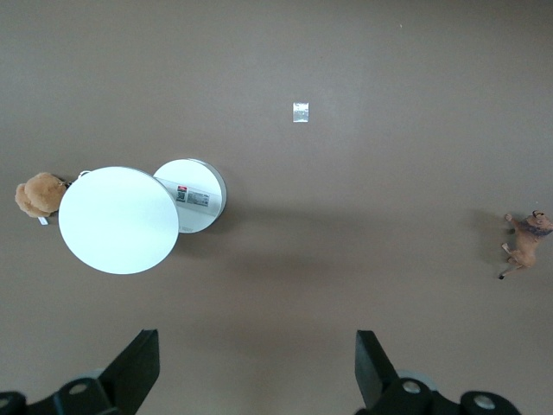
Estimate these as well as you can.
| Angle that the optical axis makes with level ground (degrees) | 79° |
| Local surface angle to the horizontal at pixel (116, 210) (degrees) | 7° |
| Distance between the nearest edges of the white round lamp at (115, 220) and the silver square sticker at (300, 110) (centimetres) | 14.3cm |
